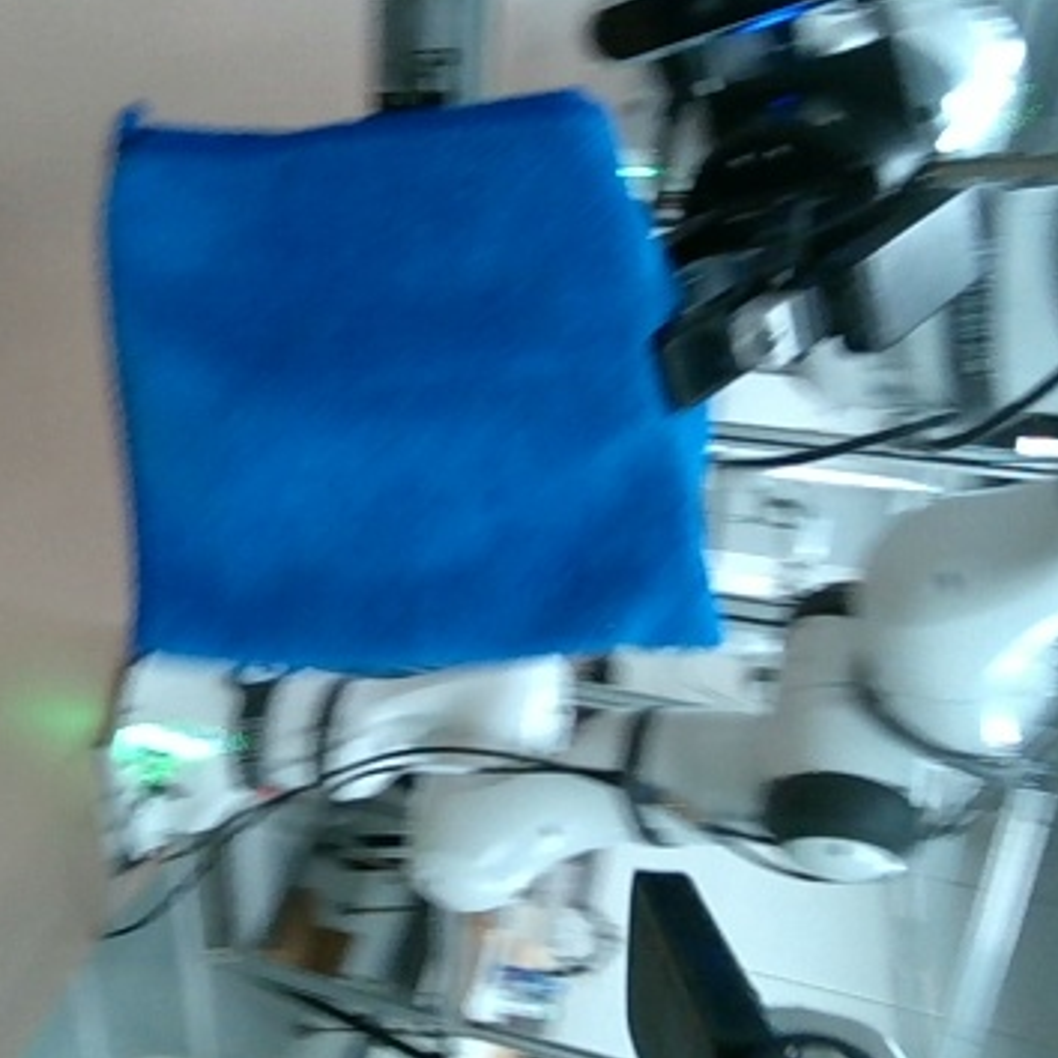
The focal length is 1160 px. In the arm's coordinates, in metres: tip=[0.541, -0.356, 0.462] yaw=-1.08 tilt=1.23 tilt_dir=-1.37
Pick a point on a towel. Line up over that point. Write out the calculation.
Towel: at (407, 449)
Where the gripper would land: left of the image
Gap right in the image ≈ 0.221 m
Gap up in the image ≈ -0.002 m
Image right, in the arm's axes = (cos(yaw), sin(yaw)) = (cos(-1.08), sin(-1.08)) = (0.471, -0.882)
Image up, in the arm's axes = (-sin(yaw), cos(yaw)) = (0.882, 0.471)
Move = gap right * image right + gap up * image up = 0.221 * (0.471, -0.882) + (-0.002) * (0.882, 0.471) = (0.102, -0.196) m
Target = tip + move = (0.541, -0.356) + (0.102, -0.196) = (0.643, -0.552) m
Distance to move = sqrt(0.102^2 + (-0.196)^2) = 0.221 m
Lined up before the move (within 0.02 m)? 0.221 >= 0.02, so no
